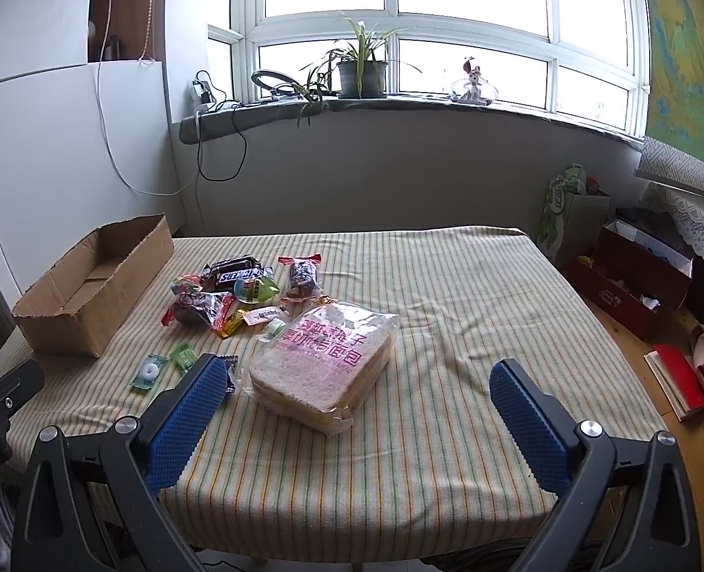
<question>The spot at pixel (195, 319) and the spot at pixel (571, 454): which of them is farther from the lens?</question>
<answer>spot at pixel (195, 319)</answer>
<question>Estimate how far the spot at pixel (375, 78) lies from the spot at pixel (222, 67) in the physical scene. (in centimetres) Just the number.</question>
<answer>88.6</answer>
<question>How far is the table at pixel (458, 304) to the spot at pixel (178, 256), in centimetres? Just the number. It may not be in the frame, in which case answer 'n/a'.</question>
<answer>41.3</answer>
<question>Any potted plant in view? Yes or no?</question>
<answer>Yes.</answer>
